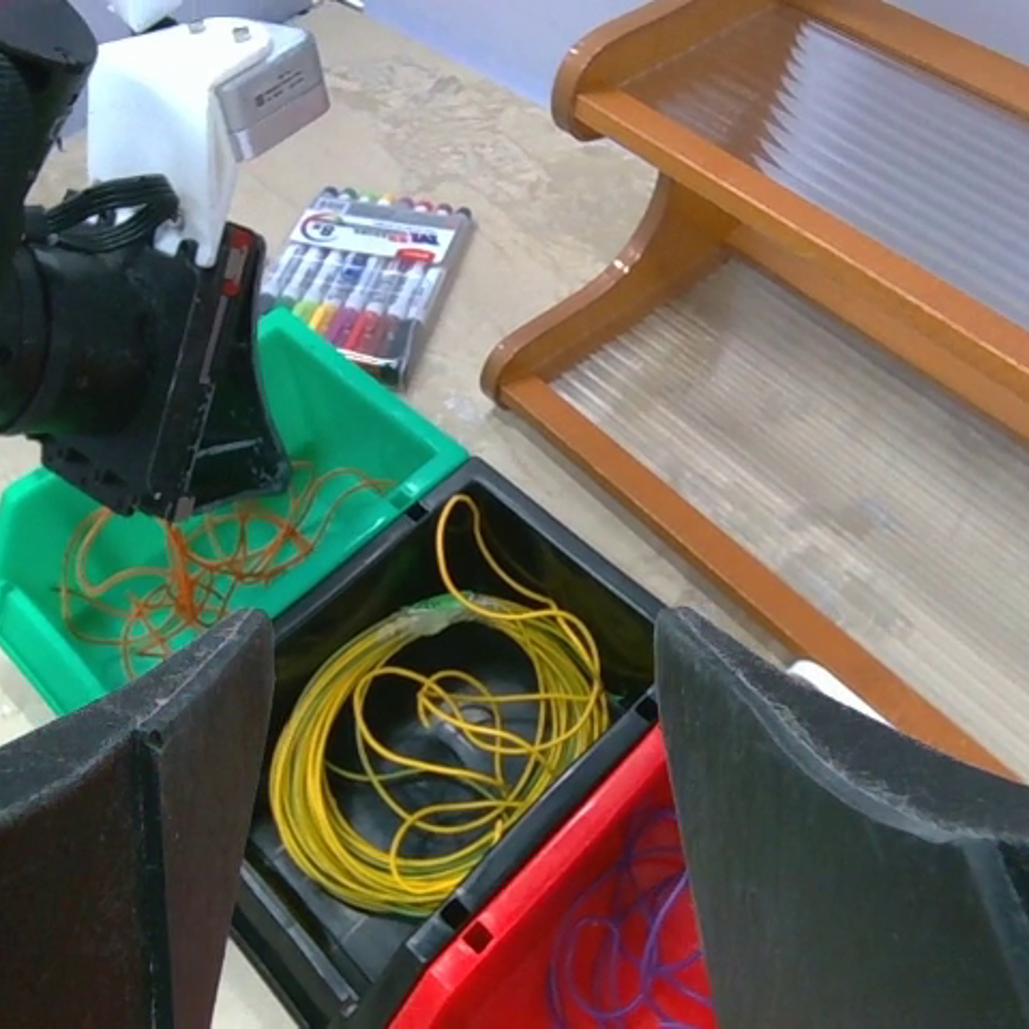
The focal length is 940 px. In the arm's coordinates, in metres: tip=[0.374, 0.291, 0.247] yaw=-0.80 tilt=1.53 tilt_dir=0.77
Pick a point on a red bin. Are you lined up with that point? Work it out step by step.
Red bin: pixel (554, 899)
Where the gripper would land, going straight down: (489, 889)
Offset right in the image ≈ 0.020 m
Offset up in the image ≈ 0.002 m
Image right, in the arm's axes = (cos(yaw), sin(yaw)) = (cos(-0.80), sin(-0.80)) = (0.697, -0.717)
Image up, in the arm's axes = (-sin(yaw), cos(yaw)) = (0.717, 0.697)
Move = offset right × image right + offset up × image up = 0.020 × (0.697, -0.717) + 0.002 × (0.717, 0.697) = (0.015, -0.013) m
New position = tip + move = (0.374, 0.291) + (0.015, -0.013) = (0.389, 0.278) m
Distance to move = √(0.015² + (-0.013)²) = 0.01985 m
Lined up (within 0.02 m)? 0.01985 < 0.02, so yes
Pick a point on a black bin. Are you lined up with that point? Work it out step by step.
Black bin: pixel (554, 547)
Where the gripper would land, going straight down: (489, 889)
Offset right in the image ≈ 0.025 m
Offset up in the image ≈ 0.121 m
Image right, in the arm's axes = (cos(yaw), sin(yaw)) = (cos(-0.80), sin(-0.80)) = (0.697, -0.717)
Image up, in the arm's axes = (-sin(yaw), cos(yaw)) = (0.717, 0.697)
Move = offset right × image right + offset up × image up = 0.025 × (0.697, -0.717) + 0.121 × (0.717, 0.697) = (0.104, 0.066) m
New position = tip + move = (0.374, 0.291) + (0.104, 0.066) = (0.478, 0.357) m
Distance to move = √(0.104² + 0.066²) = 0.123 m
Lined up (within 0.02 m)? 0.123 ≥ 0.02, so no
